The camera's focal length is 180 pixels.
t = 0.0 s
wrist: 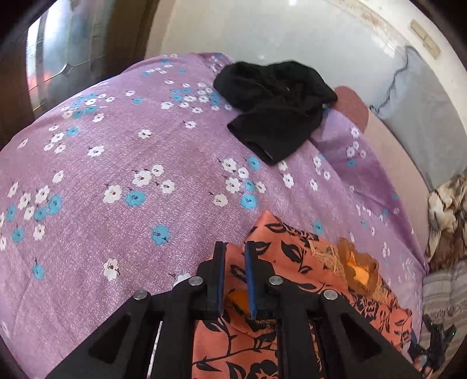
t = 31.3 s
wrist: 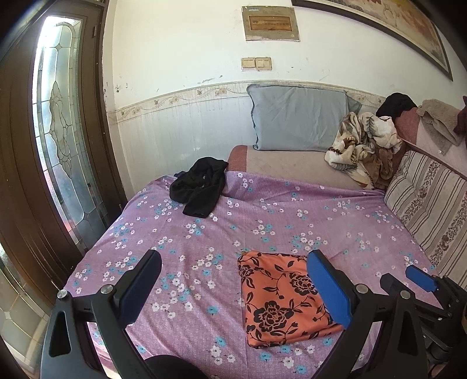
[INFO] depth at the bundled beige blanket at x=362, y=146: 28.2 inches
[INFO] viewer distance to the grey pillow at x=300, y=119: 32.4 inches
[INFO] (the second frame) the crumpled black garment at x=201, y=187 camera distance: 33.0 inches
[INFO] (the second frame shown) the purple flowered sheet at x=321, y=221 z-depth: 25.6 inches
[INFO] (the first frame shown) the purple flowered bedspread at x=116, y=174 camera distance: 7.5 inches
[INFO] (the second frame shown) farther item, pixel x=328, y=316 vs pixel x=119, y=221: pixel x=119, y=221
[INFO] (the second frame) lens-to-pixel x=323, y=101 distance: 30.6 inches
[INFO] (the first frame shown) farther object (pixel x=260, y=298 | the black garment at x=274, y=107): the black garment at x=274, y=107
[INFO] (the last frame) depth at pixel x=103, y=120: 35.4 inches
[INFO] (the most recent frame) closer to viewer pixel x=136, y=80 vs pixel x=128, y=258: pixel x=128, y=258
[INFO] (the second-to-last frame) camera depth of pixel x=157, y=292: 5.6 inches
